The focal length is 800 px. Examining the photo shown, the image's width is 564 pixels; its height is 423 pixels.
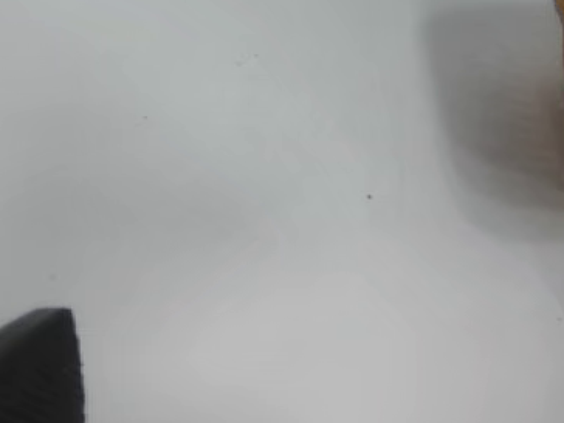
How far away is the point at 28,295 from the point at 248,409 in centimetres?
13.1

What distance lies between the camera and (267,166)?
48.0 cm

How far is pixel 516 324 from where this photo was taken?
1.345 ft

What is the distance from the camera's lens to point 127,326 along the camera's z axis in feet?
1.358

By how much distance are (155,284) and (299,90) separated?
16.6 centimetres

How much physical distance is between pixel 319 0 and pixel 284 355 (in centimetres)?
28.5

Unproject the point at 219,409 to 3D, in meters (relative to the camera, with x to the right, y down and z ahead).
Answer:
(-0.029, 0.093, 0.384)

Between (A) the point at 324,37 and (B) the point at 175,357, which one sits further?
(A) the point at 324,37

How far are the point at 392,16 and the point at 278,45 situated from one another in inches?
3.46

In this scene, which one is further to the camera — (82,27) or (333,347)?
(82,27)

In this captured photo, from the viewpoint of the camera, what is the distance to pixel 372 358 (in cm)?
39.9

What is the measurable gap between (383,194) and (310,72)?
11.2cm

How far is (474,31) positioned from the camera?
1.823 ft

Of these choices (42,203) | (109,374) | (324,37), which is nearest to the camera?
(109,374)

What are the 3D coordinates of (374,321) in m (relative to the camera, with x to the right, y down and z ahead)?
(0.048, 0.057, 0.412)

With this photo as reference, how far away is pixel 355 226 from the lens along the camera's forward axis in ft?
1.480

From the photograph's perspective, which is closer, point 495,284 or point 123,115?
point 495,284

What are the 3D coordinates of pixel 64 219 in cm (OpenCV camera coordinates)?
(-11.8, 0.4, 45.7)

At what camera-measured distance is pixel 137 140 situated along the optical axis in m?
0.493

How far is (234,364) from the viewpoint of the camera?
1.308 ft

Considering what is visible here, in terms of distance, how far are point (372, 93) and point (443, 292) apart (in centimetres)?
15.5

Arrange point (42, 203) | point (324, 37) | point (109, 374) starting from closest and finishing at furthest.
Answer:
point (109, 374), point (42, 203), point (324, 37)

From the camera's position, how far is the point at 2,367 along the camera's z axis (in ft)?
0.340
